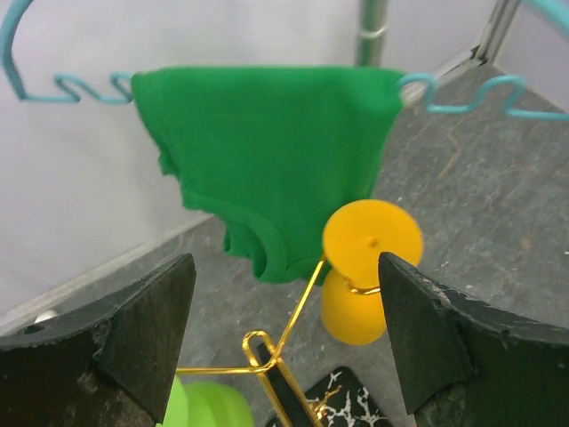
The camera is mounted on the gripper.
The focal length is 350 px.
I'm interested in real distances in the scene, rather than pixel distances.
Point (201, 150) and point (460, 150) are 540 millimeters apart.
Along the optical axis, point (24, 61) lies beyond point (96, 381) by 245 millimeters.
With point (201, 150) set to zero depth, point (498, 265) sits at 270 millimeters.
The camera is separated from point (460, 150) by 632 millimeters.
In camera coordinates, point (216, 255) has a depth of 587 millimeters.
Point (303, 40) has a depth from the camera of 463 millimeters.
